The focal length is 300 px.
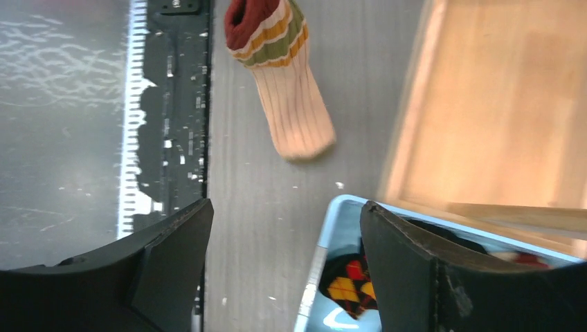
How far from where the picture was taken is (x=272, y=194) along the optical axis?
431mm

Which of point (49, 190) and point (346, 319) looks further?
point (49, 190)

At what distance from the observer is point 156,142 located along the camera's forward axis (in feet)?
1.480

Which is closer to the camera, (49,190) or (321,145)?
(321,145)

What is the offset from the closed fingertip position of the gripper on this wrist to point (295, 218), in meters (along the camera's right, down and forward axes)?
(0.011, 0.052, 0.276)

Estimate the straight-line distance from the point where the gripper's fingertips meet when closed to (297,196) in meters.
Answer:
0.279

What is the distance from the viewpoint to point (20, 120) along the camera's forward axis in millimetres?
475

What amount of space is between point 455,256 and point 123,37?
1.807ft

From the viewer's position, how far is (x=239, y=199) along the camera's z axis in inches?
17.13

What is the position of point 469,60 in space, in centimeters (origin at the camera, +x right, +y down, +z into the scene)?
(25.3, -15.4, 41.7)

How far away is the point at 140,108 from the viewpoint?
1.501 feet

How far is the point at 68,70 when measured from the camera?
1.556 ft

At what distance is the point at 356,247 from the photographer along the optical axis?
399 mm

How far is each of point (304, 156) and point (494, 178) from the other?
0.259m

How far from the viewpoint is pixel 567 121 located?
39.8 cm

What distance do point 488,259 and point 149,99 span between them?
0.482 metres

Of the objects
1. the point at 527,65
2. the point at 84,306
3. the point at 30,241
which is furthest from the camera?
the point at 30,241

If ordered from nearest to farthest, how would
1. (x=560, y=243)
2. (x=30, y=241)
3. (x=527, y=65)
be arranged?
(x=560, y=243) → (x=527, y=65) → (x=30, y=241)

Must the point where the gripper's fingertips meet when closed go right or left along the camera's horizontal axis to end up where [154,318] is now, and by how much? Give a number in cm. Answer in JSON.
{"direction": "left", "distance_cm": 3.7}

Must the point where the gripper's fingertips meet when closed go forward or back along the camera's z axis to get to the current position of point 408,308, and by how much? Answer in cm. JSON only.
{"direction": "back", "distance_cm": 5.7}

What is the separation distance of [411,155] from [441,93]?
9.8 cm

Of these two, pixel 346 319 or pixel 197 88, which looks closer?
pixel 346 319

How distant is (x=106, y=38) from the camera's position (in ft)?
1.553

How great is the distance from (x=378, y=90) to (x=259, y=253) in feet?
0.946

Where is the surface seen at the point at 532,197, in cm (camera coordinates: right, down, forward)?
(32.2, 3.7, 39.3)

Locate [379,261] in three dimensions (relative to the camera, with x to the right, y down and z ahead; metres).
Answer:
(0.036, 0.037, 0.121)

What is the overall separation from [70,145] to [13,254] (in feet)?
0.620
